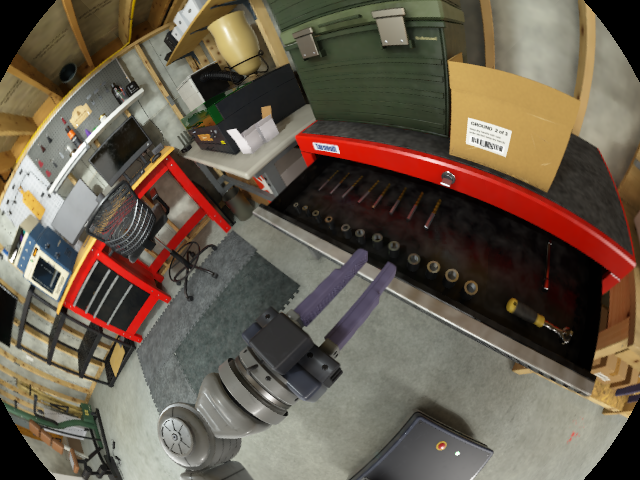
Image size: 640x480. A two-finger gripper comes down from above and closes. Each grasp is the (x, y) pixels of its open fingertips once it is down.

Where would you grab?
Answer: [[402, 263], [423, 266]]

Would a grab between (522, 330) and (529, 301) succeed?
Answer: Yes

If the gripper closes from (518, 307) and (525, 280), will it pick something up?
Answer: No

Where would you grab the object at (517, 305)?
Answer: [[537, 307], [538, 338]]

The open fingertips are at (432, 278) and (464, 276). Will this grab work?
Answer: No

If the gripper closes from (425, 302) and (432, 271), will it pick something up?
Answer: No

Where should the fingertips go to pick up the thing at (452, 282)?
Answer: [[446, 296], [451, 266]]

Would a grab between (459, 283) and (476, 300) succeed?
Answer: Yes

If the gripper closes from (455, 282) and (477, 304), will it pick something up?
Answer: No

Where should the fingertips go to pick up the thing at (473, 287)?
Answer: [[458, 285], [475, 300]]

